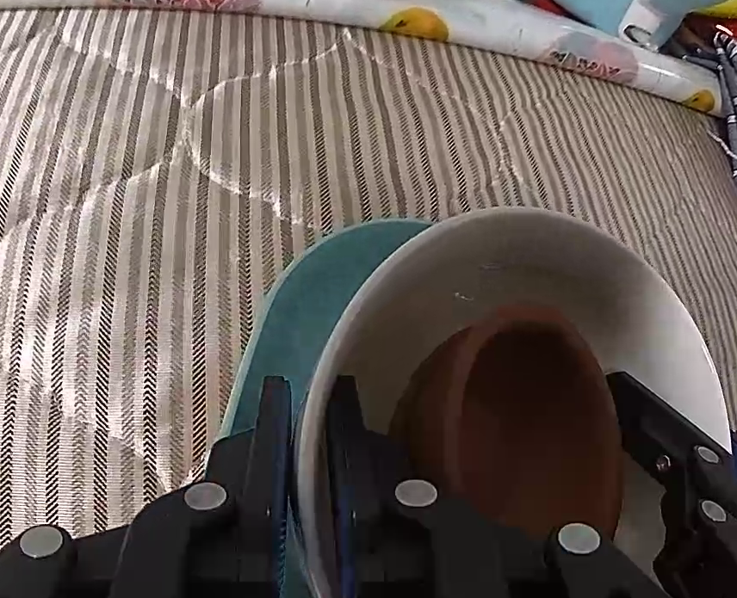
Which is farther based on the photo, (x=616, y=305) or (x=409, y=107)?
(x=409, y=107)

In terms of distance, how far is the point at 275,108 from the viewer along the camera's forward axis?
217 mm

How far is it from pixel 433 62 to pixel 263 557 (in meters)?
0.258

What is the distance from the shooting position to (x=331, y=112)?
22.5cm

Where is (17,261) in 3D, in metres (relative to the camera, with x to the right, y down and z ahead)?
(-0.123, -0.012, 0.157)

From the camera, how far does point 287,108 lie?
0.220 meters

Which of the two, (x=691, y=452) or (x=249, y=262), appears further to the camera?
(x=249, y=262)

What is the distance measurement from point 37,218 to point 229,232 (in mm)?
74

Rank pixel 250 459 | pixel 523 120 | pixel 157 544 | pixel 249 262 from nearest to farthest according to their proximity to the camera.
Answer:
pixel 157 544 → pixel 250 459 → pixel 249 262 → pixel 523 120

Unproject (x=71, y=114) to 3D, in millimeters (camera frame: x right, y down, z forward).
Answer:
(-122, -76, 185)

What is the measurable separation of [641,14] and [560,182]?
17.5 centimetres

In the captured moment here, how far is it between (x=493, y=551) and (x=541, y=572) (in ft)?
0.033

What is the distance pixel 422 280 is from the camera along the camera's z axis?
0.126 m

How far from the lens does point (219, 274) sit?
181 mm

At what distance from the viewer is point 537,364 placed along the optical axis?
0.135m

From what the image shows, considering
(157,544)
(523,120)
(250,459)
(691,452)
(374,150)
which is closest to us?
(157,544)

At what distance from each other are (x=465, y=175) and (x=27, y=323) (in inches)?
7.50

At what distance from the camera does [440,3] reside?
25.4 centimetres

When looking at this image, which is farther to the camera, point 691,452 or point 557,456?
point 557,456

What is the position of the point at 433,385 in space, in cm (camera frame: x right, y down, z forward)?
(1.4, 1.8, 11.0)

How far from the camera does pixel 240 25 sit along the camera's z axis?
9.16 inches

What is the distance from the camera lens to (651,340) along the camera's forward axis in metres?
0.141

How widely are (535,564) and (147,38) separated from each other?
0.826ft
